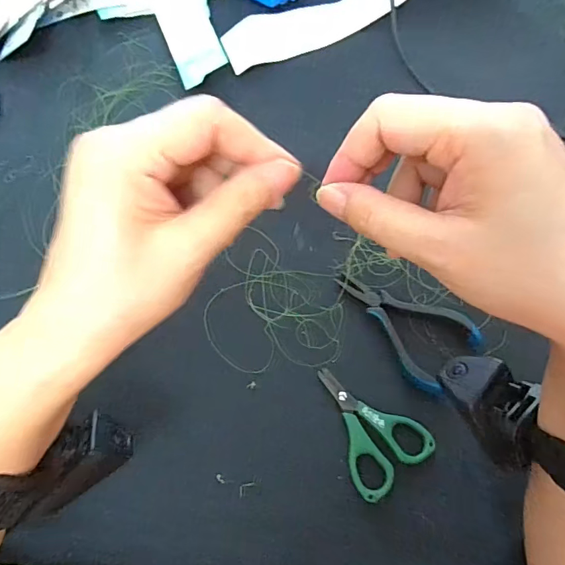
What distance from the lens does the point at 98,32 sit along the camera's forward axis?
45.3 centimetres

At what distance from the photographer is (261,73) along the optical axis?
0.451 metres

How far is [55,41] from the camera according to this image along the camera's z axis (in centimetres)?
44.9

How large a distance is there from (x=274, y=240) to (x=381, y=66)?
0.759 ft

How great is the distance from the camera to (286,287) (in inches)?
14.17

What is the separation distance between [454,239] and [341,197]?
0.171ft

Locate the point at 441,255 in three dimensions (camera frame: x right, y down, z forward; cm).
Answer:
(6.1, -1.0, 16.8)

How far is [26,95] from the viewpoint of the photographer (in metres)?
0.418

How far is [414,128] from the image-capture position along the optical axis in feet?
0.548

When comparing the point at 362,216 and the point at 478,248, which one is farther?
the point at 362,216

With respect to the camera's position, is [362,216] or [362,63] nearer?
[362,216]

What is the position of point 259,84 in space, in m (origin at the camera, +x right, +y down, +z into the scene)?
(-0.024, -0.201, 0.447)

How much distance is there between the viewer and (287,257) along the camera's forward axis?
372 millimetres

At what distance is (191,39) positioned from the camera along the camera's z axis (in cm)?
44.2

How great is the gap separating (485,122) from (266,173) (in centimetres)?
8.3

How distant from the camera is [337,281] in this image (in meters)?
0.359

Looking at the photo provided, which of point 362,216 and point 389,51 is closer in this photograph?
point 362,216

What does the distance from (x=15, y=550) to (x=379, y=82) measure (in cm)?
53.6

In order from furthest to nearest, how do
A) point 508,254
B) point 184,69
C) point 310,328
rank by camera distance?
point 184,69, point 310,328, point 508,254

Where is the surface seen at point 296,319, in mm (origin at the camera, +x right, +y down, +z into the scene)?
(11, 31, 348)

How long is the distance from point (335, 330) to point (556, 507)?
17.6 centimetres

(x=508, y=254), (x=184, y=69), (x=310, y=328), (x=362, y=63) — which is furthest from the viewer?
(x=362, y=63)

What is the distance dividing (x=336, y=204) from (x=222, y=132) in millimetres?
58
